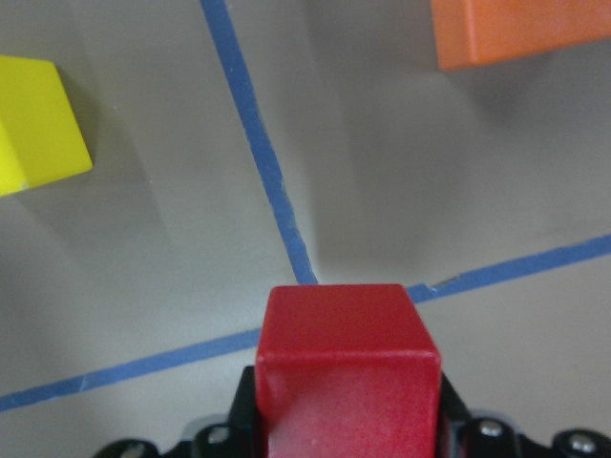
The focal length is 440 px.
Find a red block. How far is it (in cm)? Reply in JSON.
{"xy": [348, 366], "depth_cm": 12.0}
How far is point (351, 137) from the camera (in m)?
0.196
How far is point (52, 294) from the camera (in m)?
0.230
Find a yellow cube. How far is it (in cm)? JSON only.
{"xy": [43, 150], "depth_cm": 17.3}
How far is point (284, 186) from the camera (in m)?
0.205
